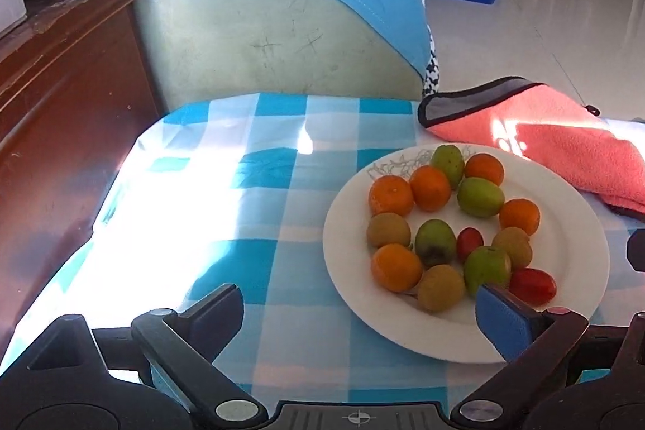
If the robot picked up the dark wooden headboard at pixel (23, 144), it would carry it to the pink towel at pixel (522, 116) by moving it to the right in the frame.
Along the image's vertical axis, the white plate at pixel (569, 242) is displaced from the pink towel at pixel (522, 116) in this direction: down.
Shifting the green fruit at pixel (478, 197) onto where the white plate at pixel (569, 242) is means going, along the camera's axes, 6.6 cm to the right, 3.3 cm down and 1.9 cm back.
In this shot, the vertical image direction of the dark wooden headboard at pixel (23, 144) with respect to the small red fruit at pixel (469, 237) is up.
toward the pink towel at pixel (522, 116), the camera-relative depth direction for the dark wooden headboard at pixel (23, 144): farther
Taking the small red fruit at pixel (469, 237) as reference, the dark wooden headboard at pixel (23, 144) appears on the left side in the photo.
